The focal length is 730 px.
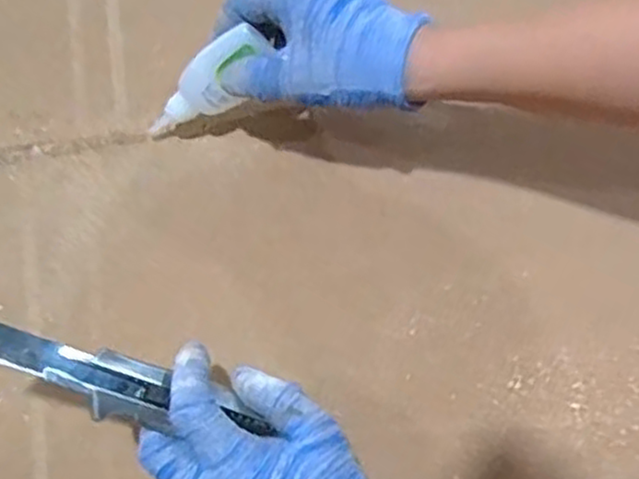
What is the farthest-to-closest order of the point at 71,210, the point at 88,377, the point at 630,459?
1. the point at 71,210
2. the point at 630,459
3. the point at 88,377

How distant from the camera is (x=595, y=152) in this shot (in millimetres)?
486

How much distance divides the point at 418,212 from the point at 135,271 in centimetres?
18.3

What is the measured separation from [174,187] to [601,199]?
0.275 meters

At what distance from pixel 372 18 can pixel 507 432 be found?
246mm

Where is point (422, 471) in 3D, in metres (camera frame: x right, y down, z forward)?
(0.059, 0.133, 0.418)

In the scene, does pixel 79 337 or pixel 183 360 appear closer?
pixel 183 360

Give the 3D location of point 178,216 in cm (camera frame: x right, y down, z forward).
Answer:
(-9.0, -1.5, 46.8)

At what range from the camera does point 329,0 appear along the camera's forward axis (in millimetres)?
394

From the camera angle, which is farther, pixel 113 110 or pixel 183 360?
pixel 113 110

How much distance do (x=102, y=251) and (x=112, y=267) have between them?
12 millimetres

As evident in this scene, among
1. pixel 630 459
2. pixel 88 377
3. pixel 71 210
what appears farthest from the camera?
pixel 71 210

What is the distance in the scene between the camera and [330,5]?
0.393 meters

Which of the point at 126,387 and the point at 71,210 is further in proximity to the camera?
the point at 71,210

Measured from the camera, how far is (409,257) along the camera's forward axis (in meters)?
0.462

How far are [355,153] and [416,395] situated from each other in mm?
160

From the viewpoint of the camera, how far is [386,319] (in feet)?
1.471

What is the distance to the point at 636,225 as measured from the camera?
1.532ft

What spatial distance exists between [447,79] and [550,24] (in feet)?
0.181

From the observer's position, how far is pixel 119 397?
359 mm

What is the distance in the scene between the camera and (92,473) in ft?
1.375

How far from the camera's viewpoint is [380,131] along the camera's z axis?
483 mm

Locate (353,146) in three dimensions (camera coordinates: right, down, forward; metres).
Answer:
(0.022, -0.061, 0.481)
